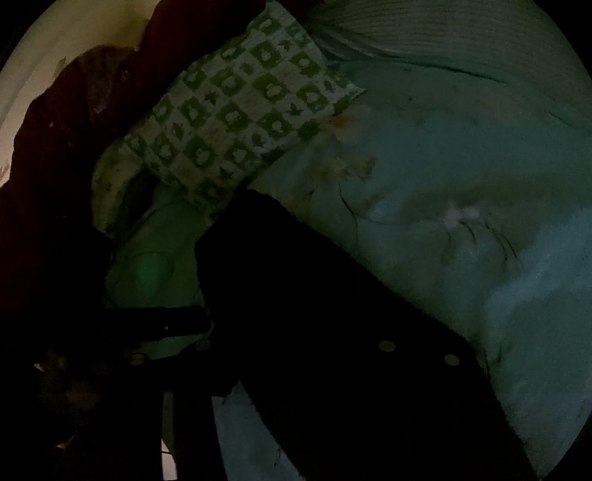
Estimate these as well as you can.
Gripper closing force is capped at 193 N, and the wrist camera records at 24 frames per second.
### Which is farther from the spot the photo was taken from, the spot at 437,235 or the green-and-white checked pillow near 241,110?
green-and-white checked pillow near 241,110

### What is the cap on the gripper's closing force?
The closing force is capped at 193 N.

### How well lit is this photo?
It is very dim, with large areas in deep shadow.

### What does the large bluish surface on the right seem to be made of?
It seems to be made of fabric.

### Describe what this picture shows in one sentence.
A dark view shows a green-and-white checked pillow on blue-green bedding, with dark red material at the left and a large black shape in front.

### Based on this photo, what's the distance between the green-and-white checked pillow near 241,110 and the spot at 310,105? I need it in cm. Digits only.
10.1

